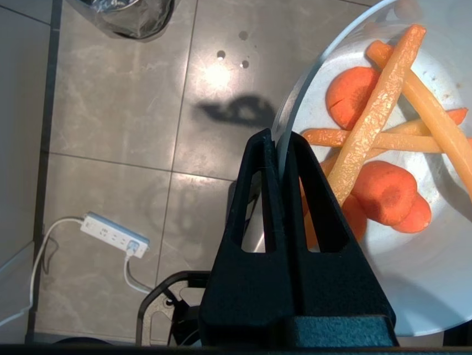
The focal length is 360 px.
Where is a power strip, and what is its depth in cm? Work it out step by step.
Position in the image: (99, 226)
Endpoints: (84, 219), (146, 250)
Span in pixels = sqrt((146 - 84)**2 + (250 - 219)**2) = 69 px
Physical span ~ 20.8 cm
Depth = focal length * physical span / span in pixels = 360 * 20.8 / 69 = 108.5 cm
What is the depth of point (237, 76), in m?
1.071
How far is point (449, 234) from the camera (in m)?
0.170
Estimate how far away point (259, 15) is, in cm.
104.1
